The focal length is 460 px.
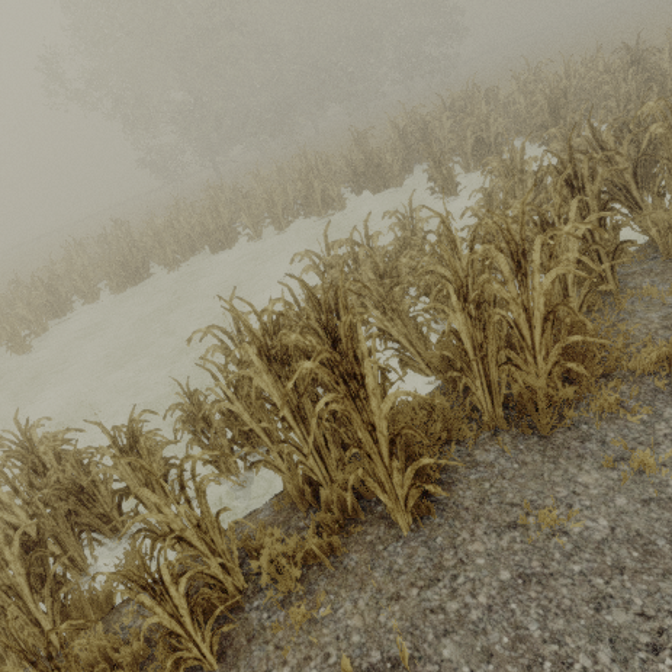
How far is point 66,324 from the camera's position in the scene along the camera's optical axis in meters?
14.5

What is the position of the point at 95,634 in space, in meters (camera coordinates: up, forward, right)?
(-2.50, 3.63, -2.02)

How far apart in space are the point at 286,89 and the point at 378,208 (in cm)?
2122

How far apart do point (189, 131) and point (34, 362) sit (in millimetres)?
18347

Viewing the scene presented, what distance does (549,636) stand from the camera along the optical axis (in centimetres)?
279

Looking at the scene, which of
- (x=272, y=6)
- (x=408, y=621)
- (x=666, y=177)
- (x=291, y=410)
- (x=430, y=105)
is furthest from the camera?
(x=272, y=6)

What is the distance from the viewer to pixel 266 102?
31148mm

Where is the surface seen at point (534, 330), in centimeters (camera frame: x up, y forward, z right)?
(4, 408, 164)

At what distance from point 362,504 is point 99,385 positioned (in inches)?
326

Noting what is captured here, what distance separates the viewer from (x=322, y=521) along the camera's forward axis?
3746 millimetres

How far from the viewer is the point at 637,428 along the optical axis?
12.9 feet

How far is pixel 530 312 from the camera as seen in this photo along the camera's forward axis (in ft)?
13.2

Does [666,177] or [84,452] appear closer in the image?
[84,452]

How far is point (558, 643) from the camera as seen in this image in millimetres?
2750

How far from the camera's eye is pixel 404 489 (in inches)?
135

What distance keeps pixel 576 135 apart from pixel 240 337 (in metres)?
7.95

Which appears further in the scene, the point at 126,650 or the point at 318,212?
the point at 318,212

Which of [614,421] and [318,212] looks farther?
[318,212]

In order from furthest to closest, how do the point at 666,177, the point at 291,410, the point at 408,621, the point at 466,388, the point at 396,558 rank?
the point at 666,177, the point at 466,388, the point at 291,410, the point at 396,558, the point at 408,621

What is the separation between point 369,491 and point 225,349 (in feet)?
9.87

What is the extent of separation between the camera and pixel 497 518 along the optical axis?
3.56 meters

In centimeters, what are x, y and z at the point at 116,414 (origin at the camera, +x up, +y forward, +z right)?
(-153, 860, -427)
